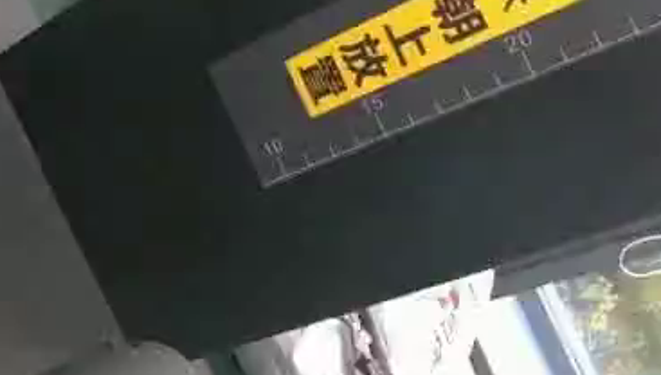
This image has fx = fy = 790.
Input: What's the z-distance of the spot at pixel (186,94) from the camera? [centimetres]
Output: 29.0 cm
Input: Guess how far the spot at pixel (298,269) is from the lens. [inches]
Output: 11.6 in
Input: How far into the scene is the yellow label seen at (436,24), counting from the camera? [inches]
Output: 10.0 in
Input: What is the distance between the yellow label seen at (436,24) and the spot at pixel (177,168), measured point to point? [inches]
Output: 4.4 in
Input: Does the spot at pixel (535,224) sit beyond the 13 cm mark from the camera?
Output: yes
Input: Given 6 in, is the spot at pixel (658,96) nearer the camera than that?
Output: no
